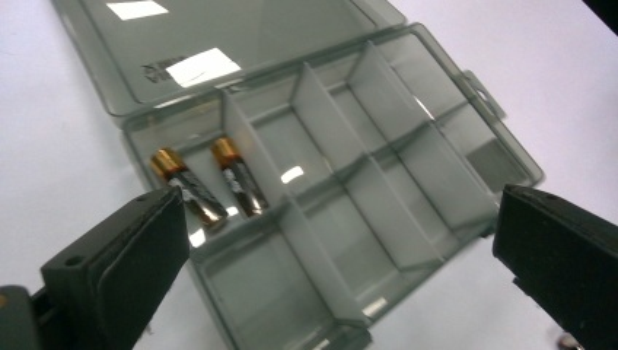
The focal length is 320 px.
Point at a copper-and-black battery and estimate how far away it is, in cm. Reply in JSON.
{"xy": [168, 165], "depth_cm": 15.7}
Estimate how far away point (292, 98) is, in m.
0.201
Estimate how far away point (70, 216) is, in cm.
15.3
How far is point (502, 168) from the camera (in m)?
0.208
